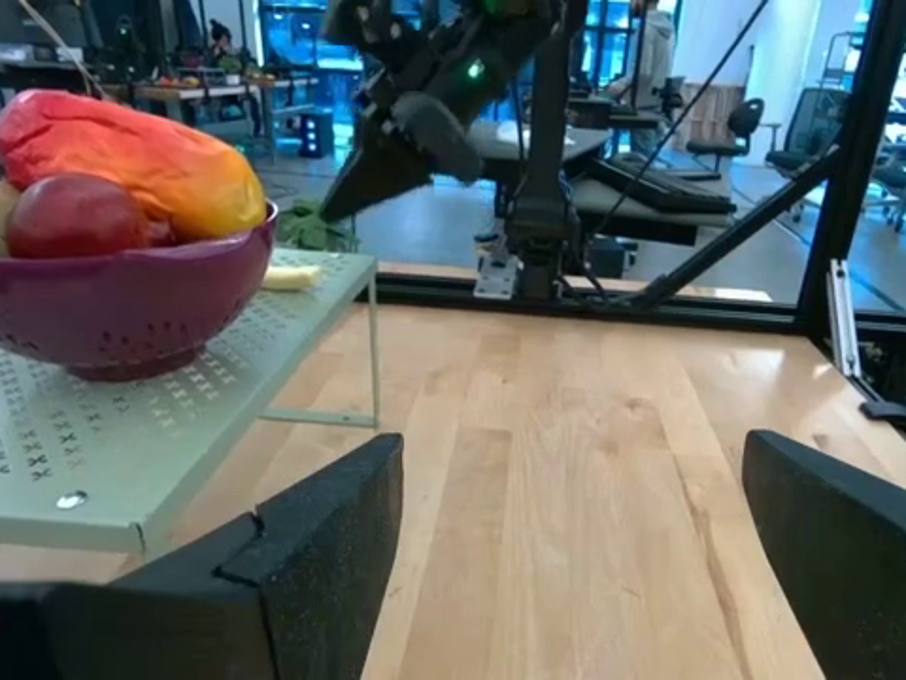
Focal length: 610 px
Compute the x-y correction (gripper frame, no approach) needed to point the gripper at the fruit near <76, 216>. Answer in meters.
left 0.170 m, then up 0.025 m

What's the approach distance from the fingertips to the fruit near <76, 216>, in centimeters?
12.6 cm

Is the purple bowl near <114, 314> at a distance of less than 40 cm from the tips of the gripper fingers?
yep

